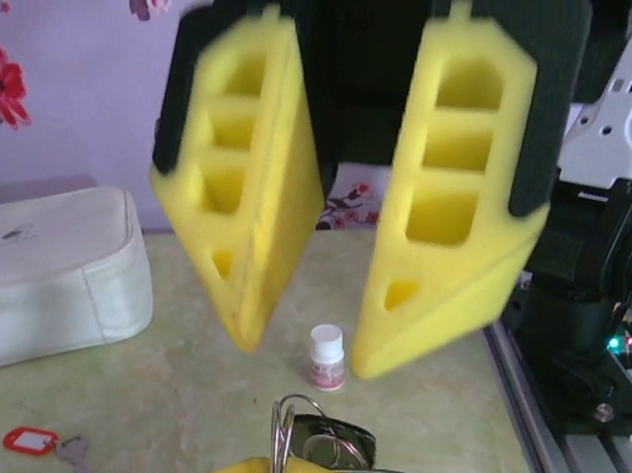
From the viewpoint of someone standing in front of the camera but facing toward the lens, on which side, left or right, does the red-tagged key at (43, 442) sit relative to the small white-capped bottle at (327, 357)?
right
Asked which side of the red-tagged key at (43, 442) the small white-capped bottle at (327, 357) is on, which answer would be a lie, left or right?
left
